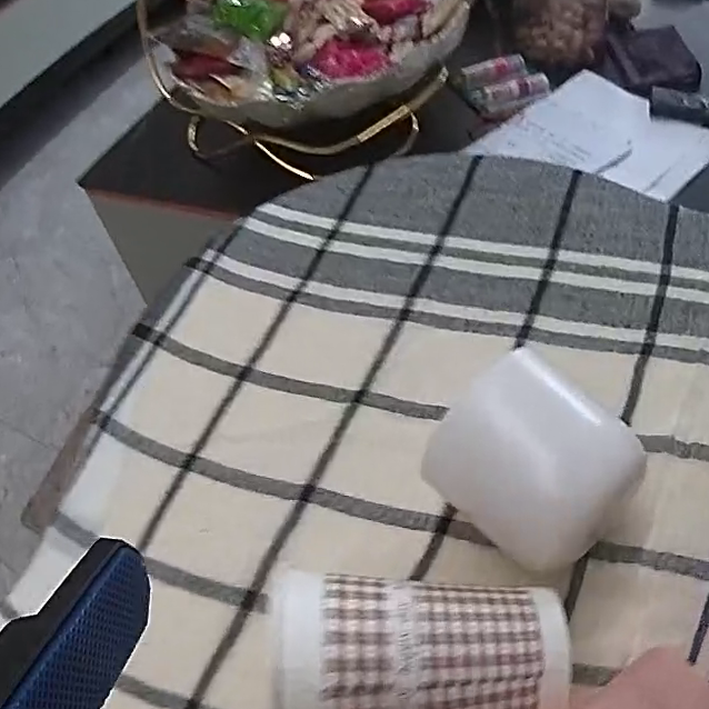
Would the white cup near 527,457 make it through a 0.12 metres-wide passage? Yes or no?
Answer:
Yes.
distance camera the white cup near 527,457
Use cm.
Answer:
23.2 centimetres.
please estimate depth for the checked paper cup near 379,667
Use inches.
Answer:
7.4 inches.
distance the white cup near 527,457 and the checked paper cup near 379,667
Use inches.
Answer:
3.4 inches.
